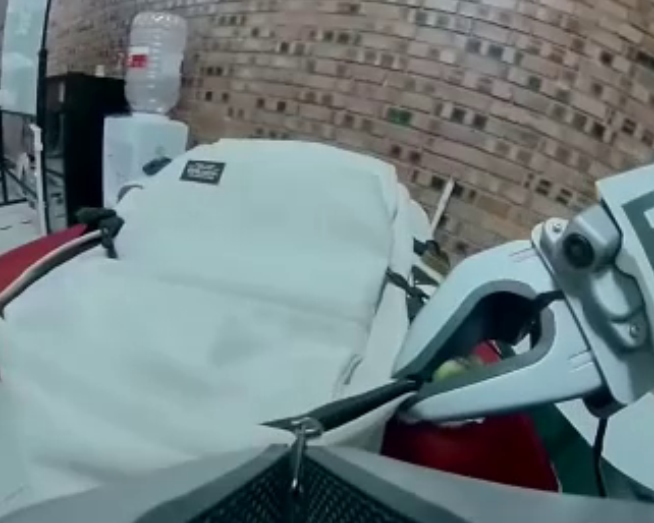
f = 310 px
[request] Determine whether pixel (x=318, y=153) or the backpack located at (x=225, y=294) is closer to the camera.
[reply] the backpack located at (x=225, y=294)
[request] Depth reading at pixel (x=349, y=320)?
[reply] It's about 23.0 cm away.
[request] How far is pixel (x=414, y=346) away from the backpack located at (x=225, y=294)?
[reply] approx 13.9 cm
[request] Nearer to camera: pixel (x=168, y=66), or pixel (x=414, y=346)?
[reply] Pixel (x=414, y=346), I think.
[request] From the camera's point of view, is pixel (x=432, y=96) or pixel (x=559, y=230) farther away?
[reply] It's pixel (x=432, y=96).
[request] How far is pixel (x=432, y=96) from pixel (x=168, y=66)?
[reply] My estimate is 106.7 cm.
